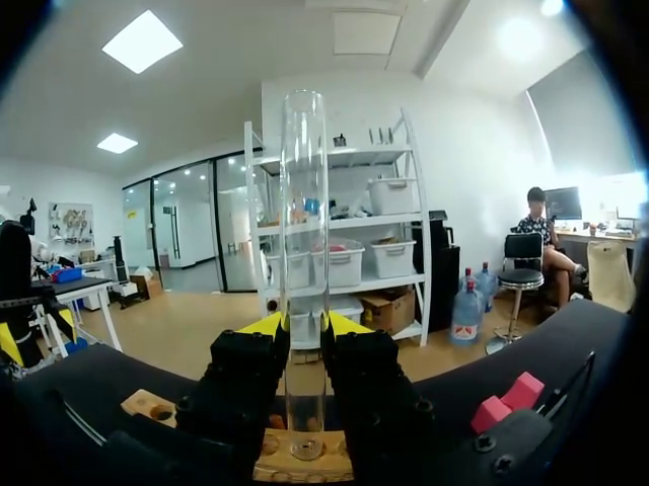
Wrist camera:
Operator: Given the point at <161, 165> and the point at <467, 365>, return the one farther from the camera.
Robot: the point at <161, 165>
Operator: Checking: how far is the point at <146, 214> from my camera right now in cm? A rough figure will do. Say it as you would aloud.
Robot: three hundred forty-three centimetres
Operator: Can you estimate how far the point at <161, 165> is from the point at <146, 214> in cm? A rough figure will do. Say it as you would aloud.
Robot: one hundred four centimetres
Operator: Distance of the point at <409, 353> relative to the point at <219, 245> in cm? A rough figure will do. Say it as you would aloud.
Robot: three hundred six centimetres
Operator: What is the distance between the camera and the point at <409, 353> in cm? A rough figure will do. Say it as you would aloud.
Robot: one hundred twenty-five centimetres
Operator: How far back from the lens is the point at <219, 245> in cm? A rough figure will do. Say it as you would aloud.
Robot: three hundred twenty-seven centimetres
